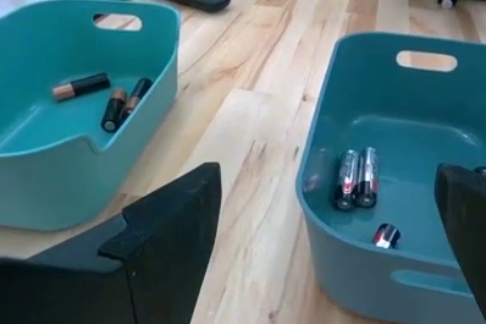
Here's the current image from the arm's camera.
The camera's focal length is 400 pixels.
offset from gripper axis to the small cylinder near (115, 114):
left by 162 mm, down by 59 mm
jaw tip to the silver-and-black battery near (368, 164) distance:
191 mm
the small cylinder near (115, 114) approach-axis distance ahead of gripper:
216 mm
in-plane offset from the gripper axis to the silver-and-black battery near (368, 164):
right by 44 mm, down by 80 mm
